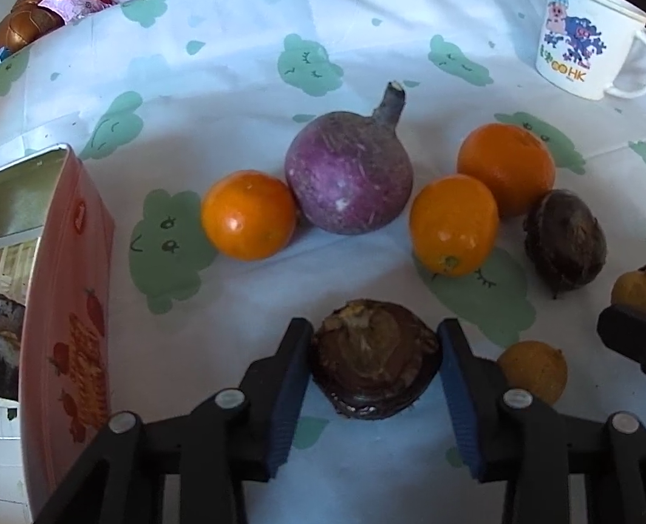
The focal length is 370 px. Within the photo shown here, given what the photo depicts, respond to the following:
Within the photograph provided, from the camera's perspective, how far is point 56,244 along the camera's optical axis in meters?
0.107

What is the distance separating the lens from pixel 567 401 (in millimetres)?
108

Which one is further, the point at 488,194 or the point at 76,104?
the point at 76,104

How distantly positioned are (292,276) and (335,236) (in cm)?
2.6

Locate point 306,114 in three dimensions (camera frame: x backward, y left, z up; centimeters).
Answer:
(-21.1, 1.1, 8.8)

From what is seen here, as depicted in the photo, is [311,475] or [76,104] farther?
[76,104]

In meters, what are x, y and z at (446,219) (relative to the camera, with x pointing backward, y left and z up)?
(-0.123, -0.043, 0.015)

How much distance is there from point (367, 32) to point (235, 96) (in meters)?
0.118

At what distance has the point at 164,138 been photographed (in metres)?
0.201

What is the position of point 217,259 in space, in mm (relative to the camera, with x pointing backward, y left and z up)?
(-151, 44, 0)

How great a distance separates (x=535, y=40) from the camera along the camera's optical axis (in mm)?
270

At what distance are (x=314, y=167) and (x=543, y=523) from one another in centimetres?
12.2

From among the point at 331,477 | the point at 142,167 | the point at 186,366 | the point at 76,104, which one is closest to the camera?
the point at 331,477

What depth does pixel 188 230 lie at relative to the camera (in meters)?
0.160

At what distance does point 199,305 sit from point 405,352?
0.265 feet

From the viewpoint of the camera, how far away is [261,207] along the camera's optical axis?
129 millimetres

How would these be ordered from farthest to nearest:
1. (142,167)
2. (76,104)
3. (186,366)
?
(76,104) → (142,167) → (186,366)

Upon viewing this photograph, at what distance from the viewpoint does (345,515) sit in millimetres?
94

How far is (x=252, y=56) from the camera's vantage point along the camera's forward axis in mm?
240

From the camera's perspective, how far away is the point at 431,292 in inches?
5.47

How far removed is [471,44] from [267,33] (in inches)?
6.96

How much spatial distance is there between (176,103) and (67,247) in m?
0.146

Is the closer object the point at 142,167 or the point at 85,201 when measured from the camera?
the point at 85,201
